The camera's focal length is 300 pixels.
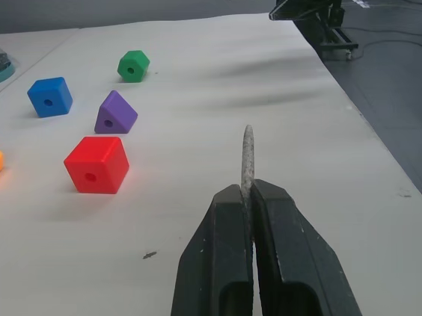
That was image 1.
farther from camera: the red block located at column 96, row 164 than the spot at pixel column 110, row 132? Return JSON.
{"estimate": false}
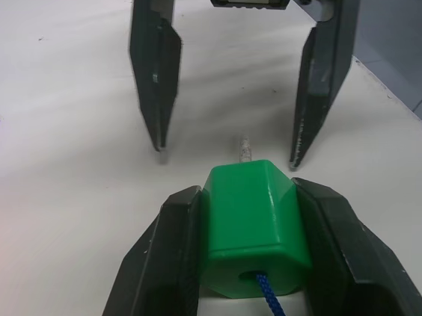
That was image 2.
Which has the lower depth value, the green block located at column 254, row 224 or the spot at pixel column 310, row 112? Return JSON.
{"estimate": "green block located at column 254, row 224"}
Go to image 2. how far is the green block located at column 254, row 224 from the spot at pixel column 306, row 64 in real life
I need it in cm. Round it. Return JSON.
{"estimate_cm": 7}
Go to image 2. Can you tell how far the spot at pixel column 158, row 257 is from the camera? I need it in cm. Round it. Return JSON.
{"estimate_cm": 6}
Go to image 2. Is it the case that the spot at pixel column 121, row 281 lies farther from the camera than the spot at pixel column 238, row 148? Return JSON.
{"estimate": false}
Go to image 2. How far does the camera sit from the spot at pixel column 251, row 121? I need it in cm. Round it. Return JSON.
{"estimate_cm": 14}
